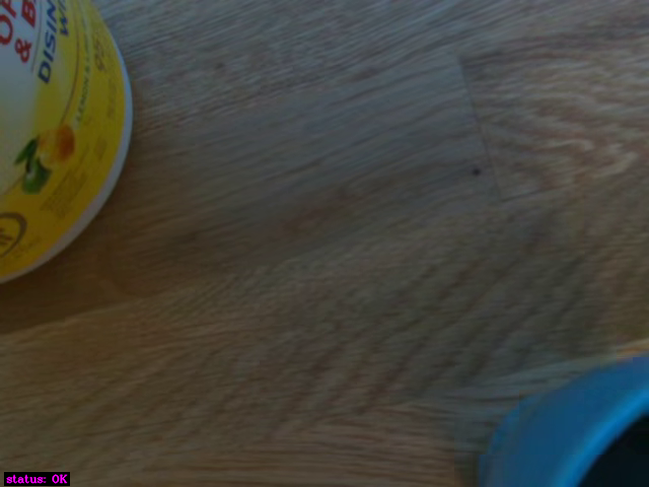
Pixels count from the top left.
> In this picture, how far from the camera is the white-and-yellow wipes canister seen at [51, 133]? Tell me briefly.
151 mm or so.
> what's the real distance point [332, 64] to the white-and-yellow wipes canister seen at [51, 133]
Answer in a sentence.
That's roughly 93 mm.
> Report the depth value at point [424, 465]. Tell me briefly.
Around 187 mm.
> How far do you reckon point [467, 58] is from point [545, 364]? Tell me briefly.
About 102 mm.
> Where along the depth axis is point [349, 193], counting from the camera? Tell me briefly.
Roughly 198 mm from the viewpoint.
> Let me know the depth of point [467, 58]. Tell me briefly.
About 203 mm.
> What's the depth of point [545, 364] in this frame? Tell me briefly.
Maybe 190 mm.
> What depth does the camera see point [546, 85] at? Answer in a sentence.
The depth is 202 mm.
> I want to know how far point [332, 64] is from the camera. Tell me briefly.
Approximately 204 mm.
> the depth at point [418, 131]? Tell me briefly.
Estimated at 200 mm.
